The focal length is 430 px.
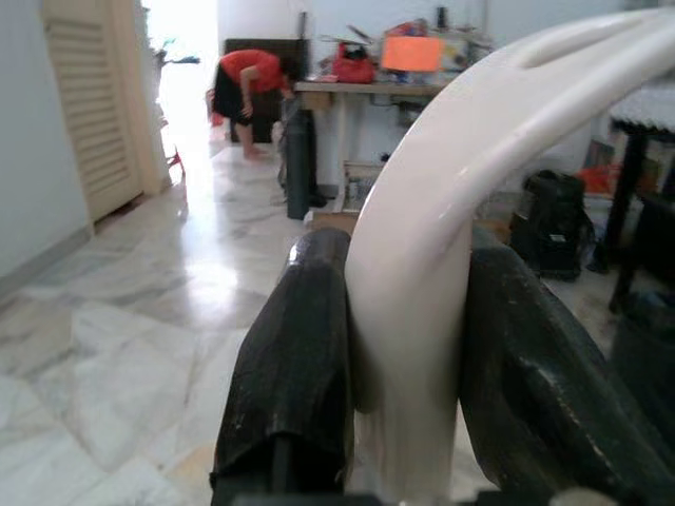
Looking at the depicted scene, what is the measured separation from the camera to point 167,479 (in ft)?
3.004

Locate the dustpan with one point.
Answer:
[443,211]

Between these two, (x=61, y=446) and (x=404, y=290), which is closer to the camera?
(x=404, y=290)

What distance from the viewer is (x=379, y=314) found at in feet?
0.215

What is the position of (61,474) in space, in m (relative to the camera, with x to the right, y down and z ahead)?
(-0.596, 0.494, 0.915)

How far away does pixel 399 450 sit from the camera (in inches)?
3.05

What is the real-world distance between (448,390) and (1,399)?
4.624ft

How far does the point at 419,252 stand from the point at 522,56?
43mm

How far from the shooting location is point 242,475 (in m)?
0.085

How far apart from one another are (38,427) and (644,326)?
1.481 meters

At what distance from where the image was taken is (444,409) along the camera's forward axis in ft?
0.253

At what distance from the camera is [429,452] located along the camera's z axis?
0.080 metres

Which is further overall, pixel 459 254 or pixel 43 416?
pixel 43 416

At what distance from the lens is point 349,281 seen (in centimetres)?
7.0

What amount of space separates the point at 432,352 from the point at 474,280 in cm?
1.3

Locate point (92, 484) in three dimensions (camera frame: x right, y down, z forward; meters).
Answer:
(-0.522, 0.507, 0.900)

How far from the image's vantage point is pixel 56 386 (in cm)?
114.5
